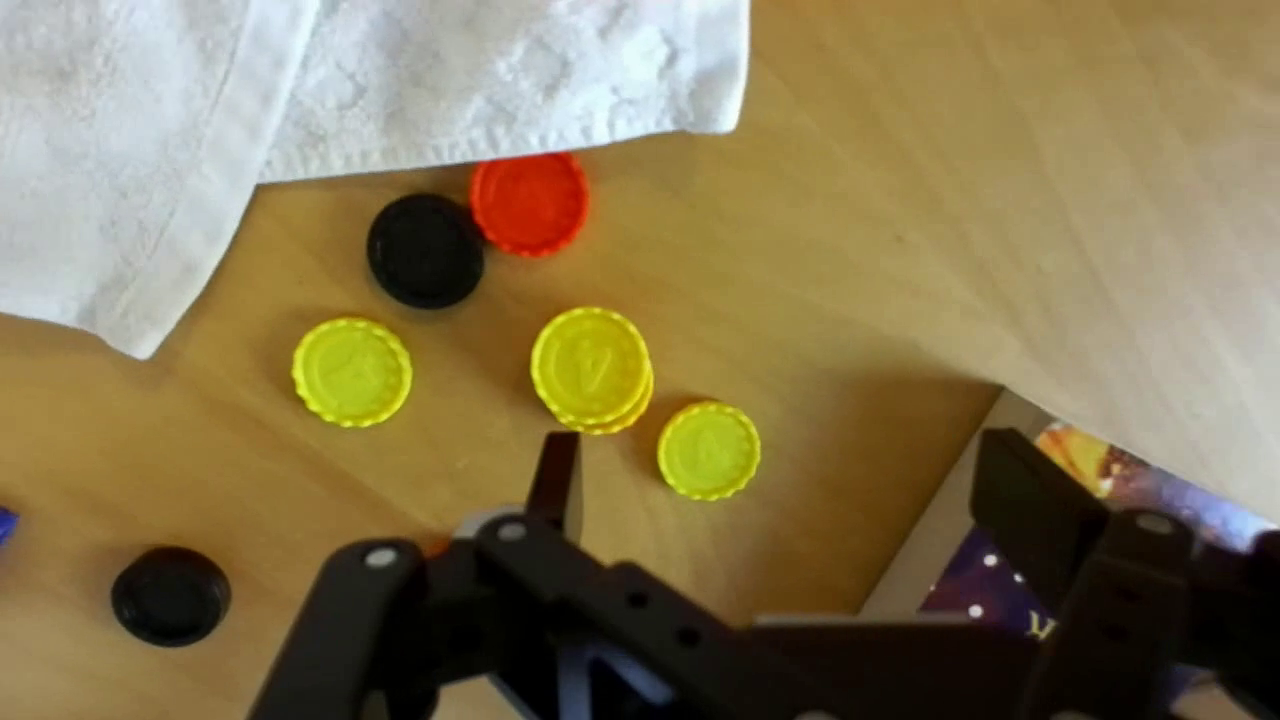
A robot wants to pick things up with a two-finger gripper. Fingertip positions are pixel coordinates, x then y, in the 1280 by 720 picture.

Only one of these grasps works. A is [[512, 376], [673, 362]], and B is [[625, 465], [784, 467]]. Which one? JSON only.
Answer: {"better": "A", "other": "misses"}

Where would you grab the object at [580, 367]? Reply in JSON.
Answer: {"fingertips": [[497, 364], [685, 366]]}

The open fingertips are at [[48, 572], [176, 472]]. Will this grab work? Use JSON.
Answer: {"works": false, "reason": "misses"}

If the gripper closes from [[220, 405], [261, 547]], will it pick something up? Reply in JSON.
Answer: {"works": false, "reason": "misses"}

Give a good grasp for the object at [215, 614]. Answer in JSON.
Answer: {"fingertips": [[99, 540], [250, 640]]}

